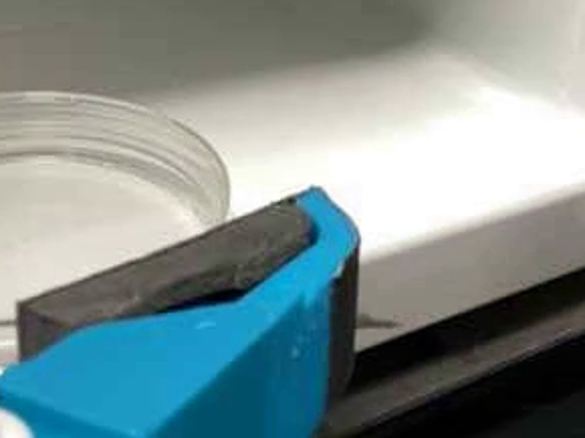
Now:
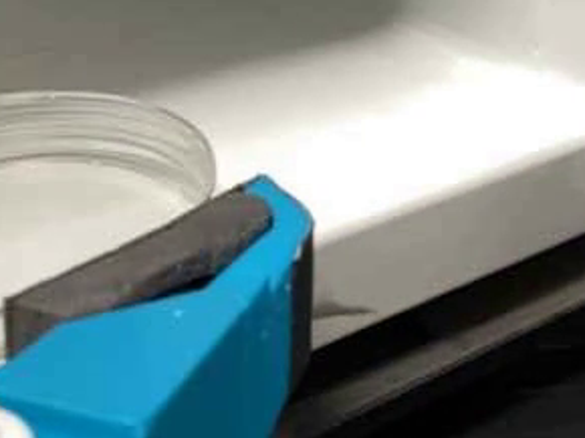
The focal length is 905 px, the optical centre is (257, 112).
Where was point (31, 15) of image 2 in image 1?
out of view
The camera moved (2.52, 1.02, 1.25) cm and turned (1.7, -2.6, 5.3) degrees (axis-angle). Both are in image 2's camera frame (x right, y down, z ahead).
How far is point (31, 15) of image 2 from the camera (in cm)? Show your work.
In image 1: out of view, so can't triangulate
Depth ~ 37.5 cm
